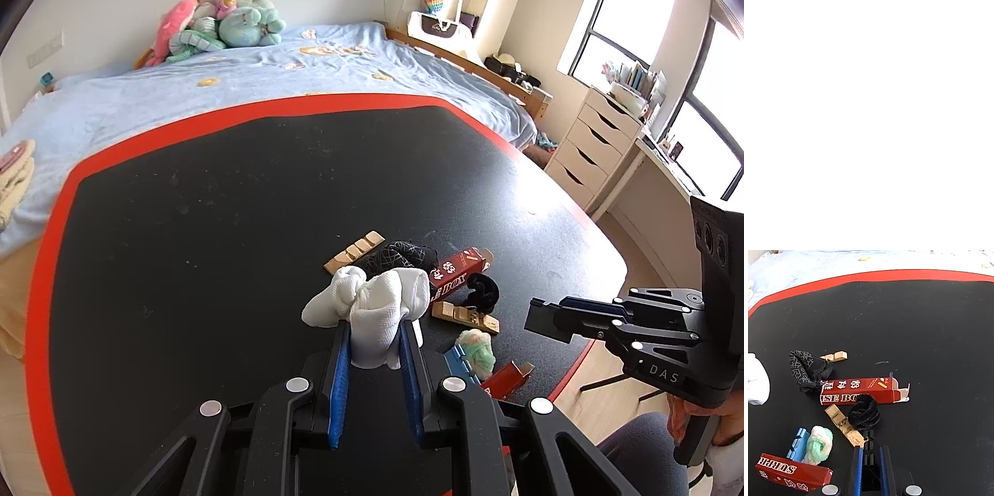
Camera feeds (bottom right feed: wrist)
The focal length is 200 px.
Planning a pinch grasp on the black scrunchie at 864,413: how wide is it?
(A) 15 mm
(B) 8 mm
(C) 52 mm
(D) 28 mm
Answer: (D) 28 mm
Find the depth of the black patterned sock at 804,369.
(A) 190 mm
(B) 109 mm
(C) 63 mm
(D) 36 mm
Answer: (A) 190 mm
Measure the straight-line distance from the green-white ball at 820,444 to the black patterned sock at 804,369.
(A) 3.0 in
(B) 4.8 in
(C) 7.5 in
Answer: (A) 3.0 in
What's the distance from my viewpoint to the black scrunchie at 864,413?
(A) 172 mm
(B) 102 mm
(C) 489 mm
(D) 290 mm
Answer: (A) 172 mm
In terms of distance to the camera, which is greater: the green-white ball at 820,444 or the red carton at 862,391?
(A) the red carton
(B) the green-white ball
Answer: (A) the red carton
